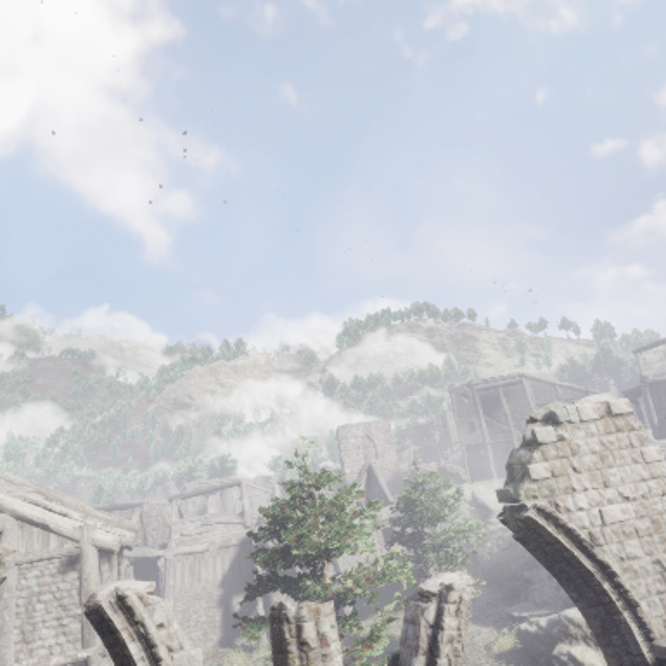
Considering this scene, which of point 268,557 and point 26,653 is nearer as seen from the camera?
point 268,557

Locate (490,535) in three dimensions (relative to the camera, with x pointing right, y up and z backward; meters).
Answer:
(10.53, -13.50, -39.04)

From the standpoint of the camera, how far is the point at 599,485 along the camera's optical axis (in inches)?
412

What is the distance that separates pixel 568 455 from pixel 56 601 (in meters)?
15.6

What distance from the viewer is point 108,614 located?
749 cm

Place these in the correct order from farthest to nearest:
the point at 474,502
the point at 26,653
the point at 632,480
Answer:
1. the point at 474,502
2. the point at 26,653
3. the point at 632,480

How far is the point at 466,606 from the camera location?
886cm

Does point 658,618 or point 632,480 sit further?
point 632,480

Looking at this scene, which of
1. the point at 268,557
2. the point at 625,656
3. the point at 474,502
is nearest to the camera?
the point at 625,656

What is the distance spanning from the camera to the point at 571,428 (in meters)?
10.7

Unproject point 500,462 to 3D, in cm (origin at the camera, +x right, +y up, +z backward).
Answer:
(1545, -1183, -5315)

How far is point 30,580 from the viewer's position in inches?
683

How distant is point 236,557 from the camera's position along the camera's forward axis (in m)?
34.1

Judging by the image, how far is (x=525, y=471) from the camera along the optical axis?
1024 centimetres

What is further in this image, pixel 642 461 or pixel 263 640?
pixel 263 640

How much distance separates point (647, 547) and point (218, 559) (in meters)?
28.4

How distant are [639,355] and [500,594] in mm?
24714

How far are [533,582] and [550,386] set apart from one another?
27.3 meters

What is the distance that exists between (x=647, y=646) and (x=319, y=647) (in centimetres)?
549

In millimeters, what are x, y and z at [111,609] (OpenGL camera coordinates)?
(-2948, -3636, -7547)

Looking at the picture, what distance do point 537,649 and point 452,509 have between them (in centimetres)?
572

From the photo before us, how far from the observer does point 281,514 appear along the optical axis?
16.1 meters

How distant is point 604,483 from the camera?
10.5 metres
